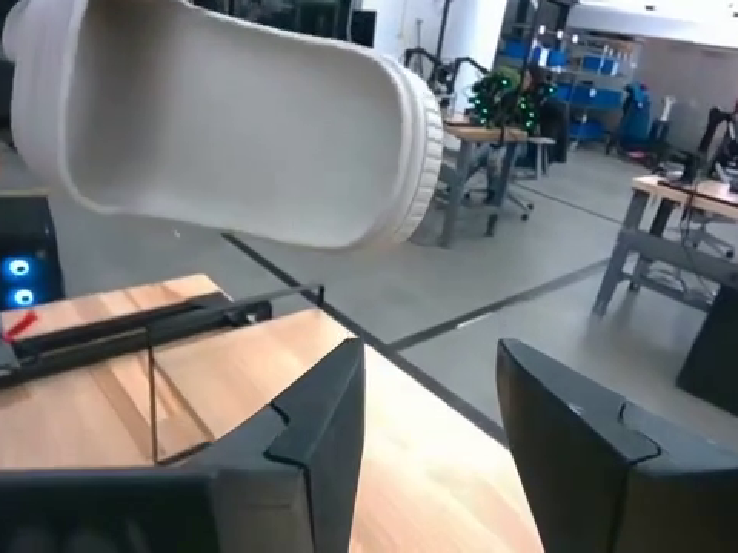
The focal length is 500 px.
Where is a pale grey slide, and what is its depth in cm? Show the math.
Pixel: (216, 122)
Edge pixels: (14, 86), (440, 156)
Span in pixels = sqrt((440 - 14)^2 + (156 - 86)^2) = 432 px
Physical span: about 17.3 cm
Distance from the camera = focal length * physical span / span in pixels = 500 * 17.3 / 432 = 20.0 cm
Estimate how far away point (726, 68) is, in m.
4.52
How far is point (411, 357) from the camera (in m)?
2.33
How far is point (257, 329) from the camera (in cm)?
55.0
